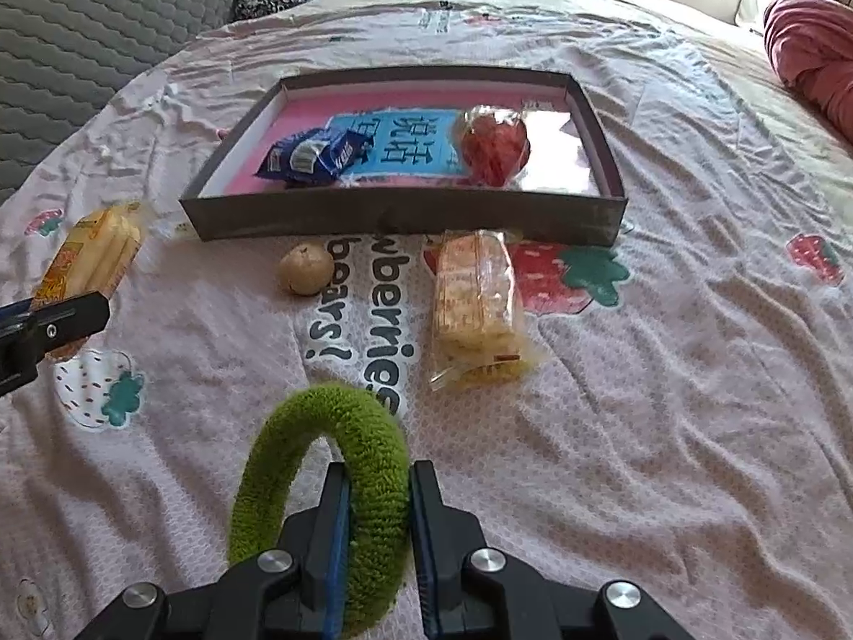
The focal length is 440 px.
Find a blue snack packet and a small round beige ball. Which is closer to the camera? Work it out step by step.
Blue snack packet: pixel (316, 155), depth ≈ 29.4 cm
Small round beige ball: pixel (305, 269), depth ≈ 24.9 cm
Comparison: 24.9 < 29.4
Closer to the camera: small round beige ball
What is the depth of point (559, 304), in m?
0.223
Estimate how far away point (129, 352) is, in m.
0.243
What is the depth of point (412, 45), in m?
0.466
